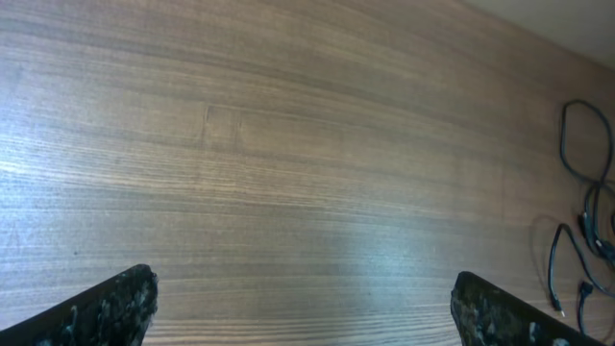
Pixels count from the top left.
In this image, the depth of the surface at 34,28 is roughly 28.8 cm.
A string stretched from the surface at 340,299 to the surface at 34,28 would measure 41.7 cm.
The distance separating the surface at 434,283 and the surface at 233,22 is roughly 42.7 cm.
When the surface at 434,283 and the surface at 555,195 are compared by distance to the camera, the closer is the surface at 434,283.
Looking through the camera, the surface at 340,299 is about 36.9 cm away.
In camera coordinates, the surface at 233,22 has a depth of 36.8 cm.
